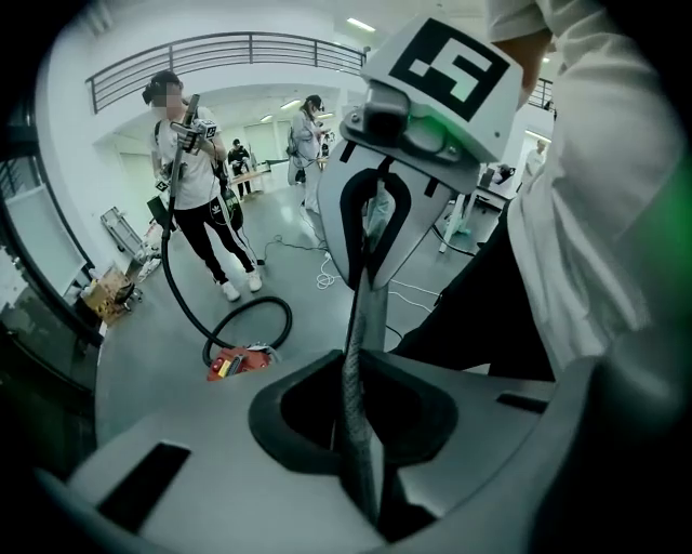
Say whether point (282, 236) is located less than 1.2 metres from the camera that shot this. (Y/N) N
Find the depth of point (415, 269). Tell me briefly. It's roughly 1.44 metres from the lens.
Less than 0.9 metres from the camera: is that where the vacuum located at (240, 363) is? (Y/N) Y
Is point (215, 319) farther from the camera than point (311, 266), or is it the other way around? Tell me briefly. It would be point (311, 266).
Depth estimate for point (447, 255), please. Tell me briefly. Looks like 1.61 metres.
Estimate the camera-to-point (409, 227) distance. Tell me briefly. It's about 0.11 metres away.
